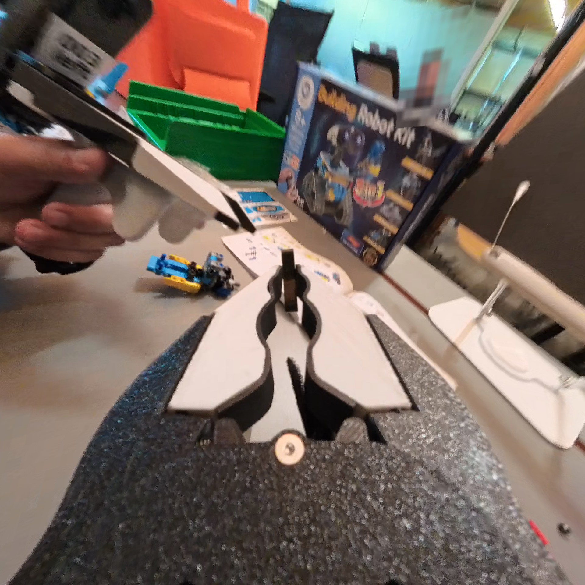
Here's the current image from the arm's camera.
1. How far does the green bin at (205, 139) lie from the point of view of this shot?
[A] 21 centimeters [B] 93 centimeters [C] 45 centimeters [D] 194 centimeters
C
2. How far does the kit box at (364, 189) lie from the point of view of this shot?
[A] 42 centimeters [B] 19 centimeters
A
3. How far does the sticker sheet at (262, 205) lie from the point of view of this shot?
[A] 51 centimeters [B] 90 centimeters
A
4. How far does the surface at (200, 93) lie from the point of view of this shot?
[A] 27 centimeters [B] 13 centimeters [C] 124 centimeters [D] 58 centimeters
D
